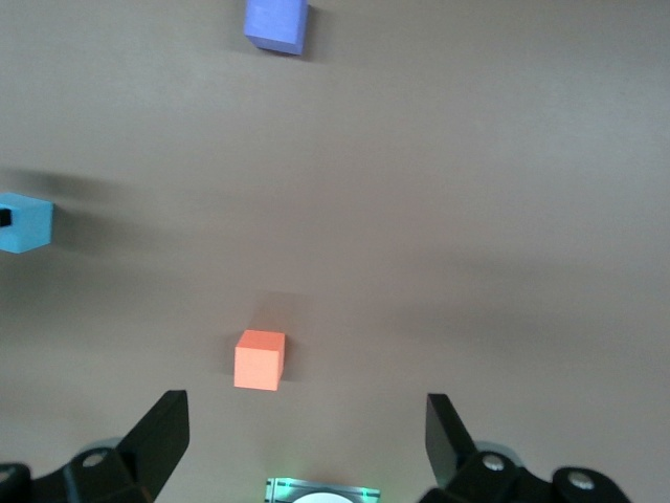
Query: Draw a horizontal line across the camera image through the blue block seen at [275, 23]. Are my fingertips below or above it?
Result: below
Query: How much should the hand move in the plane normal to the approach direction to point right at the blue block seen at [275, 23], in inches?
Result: 2.2 left; 11.1 up
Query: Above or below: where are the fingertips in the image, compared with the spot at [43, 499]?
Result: above
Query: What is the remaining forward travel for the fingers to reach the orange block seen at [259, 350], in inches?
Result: 15.1
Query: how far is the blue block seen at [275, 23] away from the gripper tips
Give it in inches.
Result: 17.1
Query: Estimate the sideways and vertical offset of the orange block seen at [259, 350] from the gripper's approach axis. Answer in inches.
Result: 3.7 left; 4.7 down
